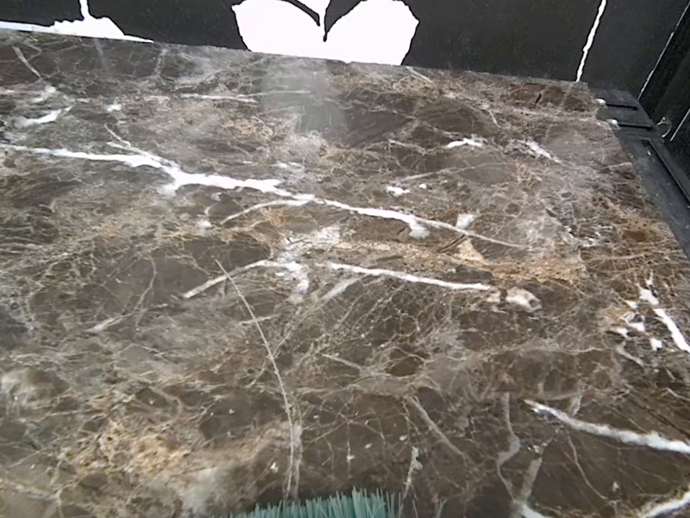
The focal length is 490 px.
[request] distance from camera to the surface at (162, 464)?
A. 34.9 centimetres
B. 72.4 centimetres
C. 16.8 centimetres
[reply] C
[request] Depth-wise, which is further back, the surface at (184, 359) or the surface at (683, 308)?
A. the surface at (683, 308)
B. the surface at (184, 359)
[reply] A
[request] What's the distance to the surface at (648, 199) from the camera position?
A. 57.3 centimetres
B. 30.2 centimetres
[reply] B
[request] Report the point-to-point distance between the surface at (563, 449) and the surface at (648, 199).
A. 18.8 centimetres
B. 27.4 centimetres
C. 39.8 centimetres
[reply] A
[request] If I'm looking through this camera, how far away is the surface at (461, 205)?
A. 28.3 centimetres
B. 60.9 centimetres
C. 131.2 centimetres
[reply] A
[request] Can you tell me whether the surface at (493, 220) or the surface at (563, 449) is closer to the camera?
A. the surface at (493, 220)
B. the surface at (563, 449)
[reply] B
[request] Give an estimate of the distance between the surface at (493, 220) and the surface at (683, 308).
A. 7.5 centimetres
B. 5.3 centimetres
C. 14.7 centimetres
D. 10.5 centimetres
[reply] D
